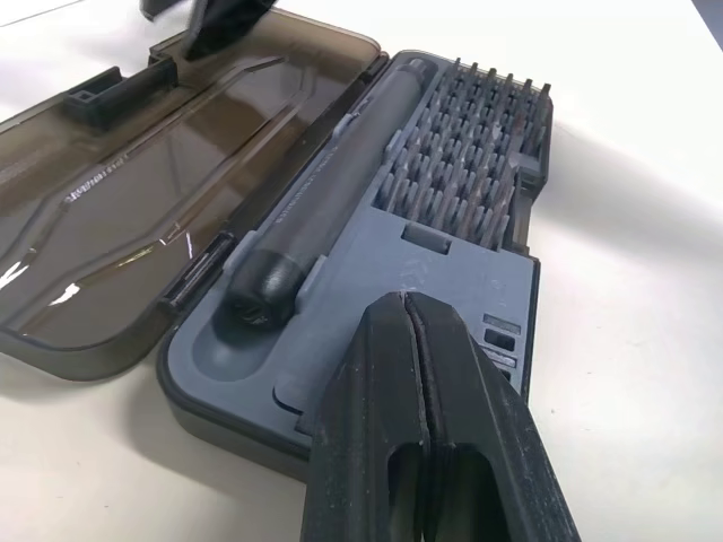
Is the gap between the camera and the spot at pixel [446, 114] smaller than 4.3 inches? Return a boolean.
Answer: False
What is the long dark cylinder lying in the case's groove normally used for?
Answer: It is normally used for holding bits to turn screws.
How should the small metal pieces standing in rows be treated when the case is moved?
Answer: Keep the case level so none spill.
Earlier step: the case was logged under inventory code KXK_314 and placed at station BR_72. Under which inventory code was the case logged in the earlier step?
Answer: The case was logged under inventory code KXK_314.
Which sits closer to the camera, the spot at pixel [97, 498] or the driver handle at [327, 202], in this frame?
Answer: The spot at pixel [97, 498]
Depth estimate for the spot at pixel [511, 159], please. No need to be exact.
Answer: About 7 inches
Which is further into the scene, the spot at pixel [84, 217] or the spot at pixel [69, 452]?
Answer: The spot at pixel [84, 217]
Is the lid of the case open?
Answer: Yes, the lid of the case is open.
